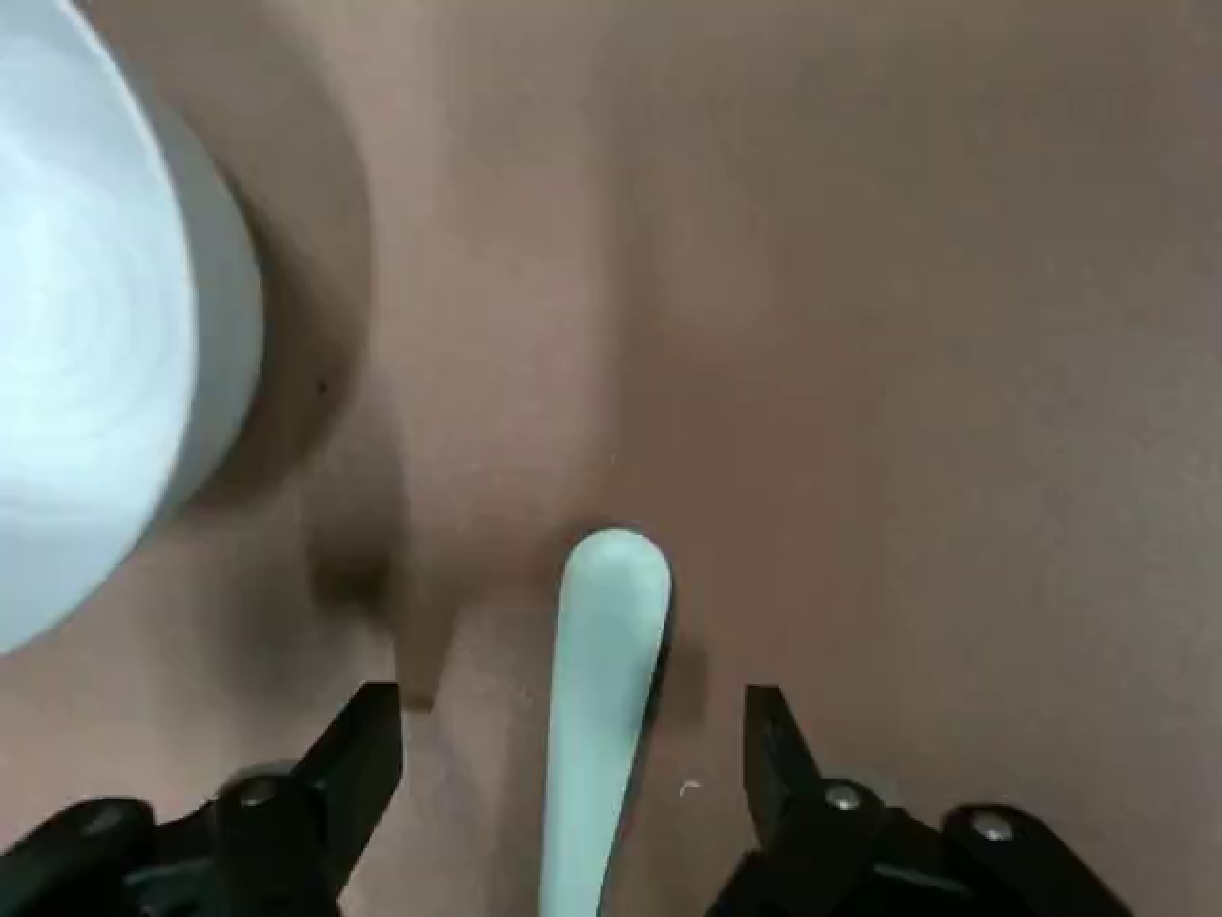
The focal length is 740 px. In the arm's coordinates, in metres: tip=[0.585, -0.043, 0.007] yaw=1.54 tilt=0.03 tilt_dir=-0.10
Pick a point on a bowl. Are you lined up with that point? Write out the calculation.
Bowl: at (128, 272)
Where the gripper would land: (576, 702)
Gap right in the image: about -0.088 m
Gap up in the image: about 0.090 m
Image right, in the arm's axes = (cos(yaw), sin(yaw)) = (cos(1.54), sin(1.54)) = (0.031, 1.000)
Image up, in the arm's axes = (-sin(yaw), cos(yaw)) = (-1.000, 0.031)
Move = gap right * image right + gap up * image up = -0.088 * (0.031, 1.000) + 0.090 * (-1.000, 0.031) = (-0.093, -0.085) m
Target = tip + move = (0.585, -0.043) + (-0.093, -0.085) = (0.492, -0.128) m
Distance to move = sqrt((-0.093)^2 + (-0.085)^2) = 0.126 m
Lined up (within 0.02 m)? 0.126 >= 0.02, so no
